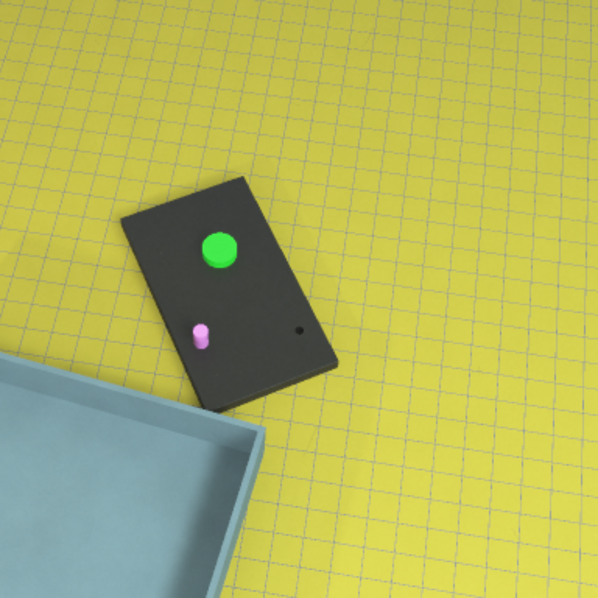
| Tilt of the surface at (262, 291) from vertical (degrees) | 90 |
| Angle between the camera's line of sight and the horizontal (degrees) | 61 |
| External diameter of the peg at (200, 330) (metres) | 0.01 |
